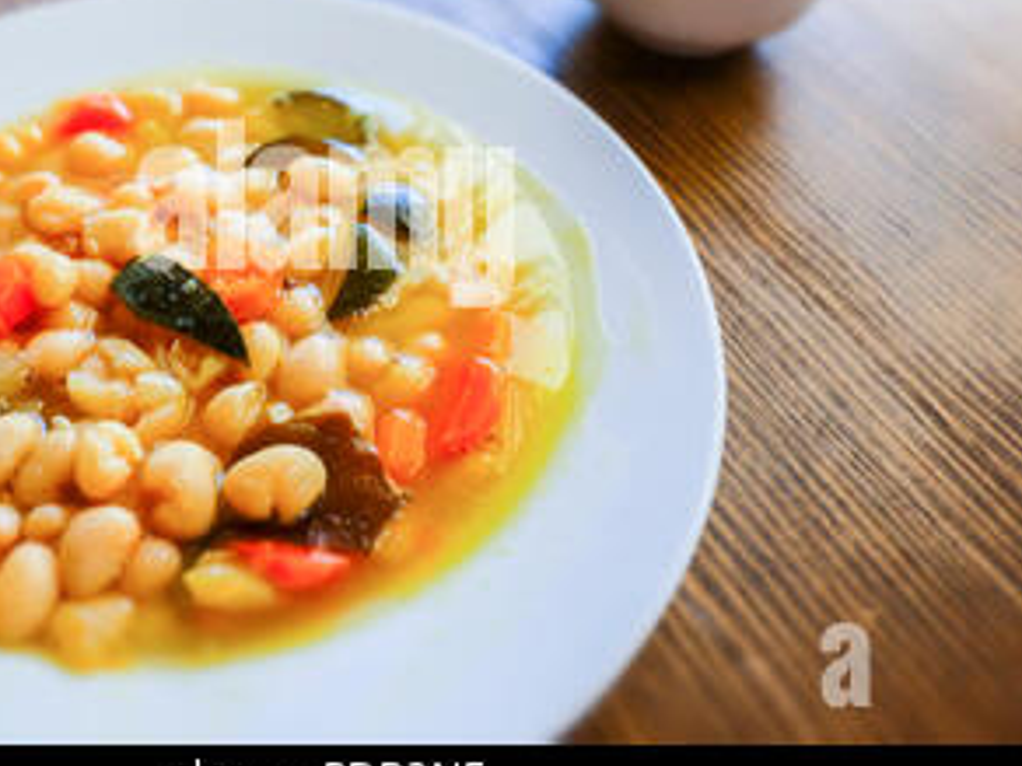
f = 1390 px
From this vantage point, how far off is the green zucchini piece at pixel (180, 302) in mm? Roughly is fine. Digits only.
352
How far should the jaws open to grab the green zucchini piece at pixel (180, 302) in mm? Roughly is fine. Digits only.
15
From the camera, how far is the red tomato piece at pixel (292, 564) in mm? Roughly is fine. Digits only.
306
Could you tell me how long the green zucchini piece at pixel (180, 302) is in the real world in mm? Roughly is fine. Digits only.
38
